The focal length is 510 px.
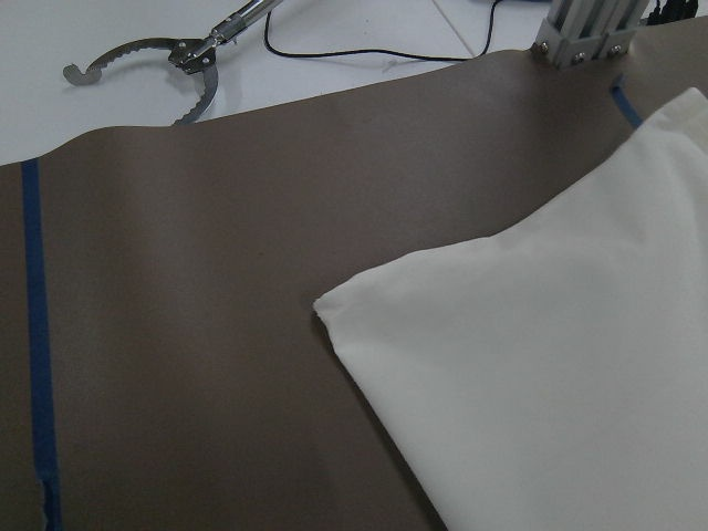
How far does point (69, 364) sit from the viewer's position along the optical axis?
25.9 centimetres

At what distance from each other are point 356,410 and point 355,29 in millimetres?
469

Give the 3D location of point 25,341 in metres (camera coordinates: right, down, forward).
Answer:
(-0.169, 0.038, 0.264)

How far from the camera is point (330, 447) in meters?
0.242

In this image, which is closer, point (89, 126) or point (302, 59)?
point (89, 126)

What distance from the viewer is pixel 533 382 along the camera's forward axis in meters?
0.262

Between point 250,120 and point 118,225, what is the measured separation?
0.113 metres

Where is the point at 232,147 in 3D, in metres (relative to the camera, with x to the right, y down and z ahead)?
(-0.080, -0.080, 0.339)

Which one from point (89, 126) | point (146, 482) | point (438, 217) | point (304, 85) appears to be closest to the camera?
point (146, 482)

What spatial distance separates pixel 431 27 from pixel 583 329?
1.427 ft

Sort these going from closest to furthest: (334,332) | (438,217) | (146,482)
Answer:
(146,482) < (334,332) < (438,217)

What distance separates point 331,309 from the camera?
0.917ft

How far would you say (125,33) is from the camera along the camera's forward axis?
558mm

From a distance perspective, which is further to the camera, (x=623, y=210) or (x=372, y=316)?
(x=623, y=210)

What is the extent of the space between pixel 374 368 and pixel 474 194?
13.4 centimetres

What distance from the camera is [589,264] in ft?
0.983

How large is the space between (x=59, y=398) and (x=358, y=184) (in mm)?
203

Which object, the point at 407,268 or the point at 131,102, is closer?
the point at 407,268

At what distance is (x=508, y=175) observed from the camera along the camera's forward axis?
1.097 ft

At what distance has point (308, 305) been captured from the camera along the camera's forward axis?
281 millimetres

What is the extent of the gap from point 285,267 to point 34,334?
0.134 metres

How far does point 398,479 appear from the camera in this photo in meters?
0.236

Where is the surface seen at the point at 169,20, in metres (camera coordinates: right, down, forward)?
(-0.206, -0.277, 0.573)
